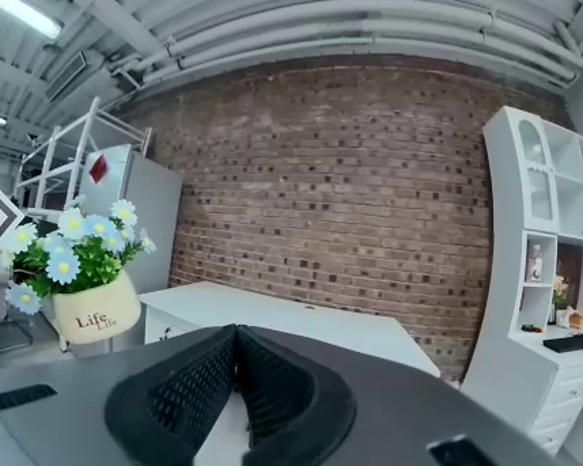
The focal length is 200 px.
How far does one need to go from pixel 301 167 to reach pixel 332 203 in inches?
11.76

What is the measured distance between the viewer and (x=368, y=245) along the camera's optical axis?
1.198m

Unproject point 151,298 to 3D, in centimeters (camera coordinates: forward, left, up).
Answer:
(77.9, 63.0, -31.2)

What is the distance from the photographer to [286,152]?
131.8 centimetres

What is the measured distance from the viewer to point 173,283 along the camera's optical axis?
4.629 ft

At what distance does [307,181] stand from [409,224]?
2.128ft

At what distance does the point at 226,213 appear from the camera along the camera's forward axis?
4.485 ft

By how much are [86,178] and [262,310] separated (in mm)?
1400

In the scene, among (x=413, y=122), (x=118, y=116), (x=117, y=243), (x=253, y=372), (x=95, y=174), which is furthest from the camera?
(x=118, y=116)

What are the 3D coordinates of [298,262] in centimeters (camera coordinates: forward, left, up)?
(126.1, -4.4, -18.1)

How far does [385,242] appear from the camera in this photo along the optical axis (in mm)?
1183

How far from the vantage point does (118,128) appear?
1198 mm

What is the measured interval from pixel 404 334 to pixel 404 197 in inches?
28.75

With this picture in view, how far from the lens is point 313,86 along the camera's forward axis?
1312 mm

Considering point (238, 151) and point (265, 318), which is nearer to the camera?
point (265, 318)

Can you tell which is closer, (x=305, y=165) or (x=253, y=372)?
(x=253, y=372)

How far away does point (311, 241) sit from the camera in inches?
49.52
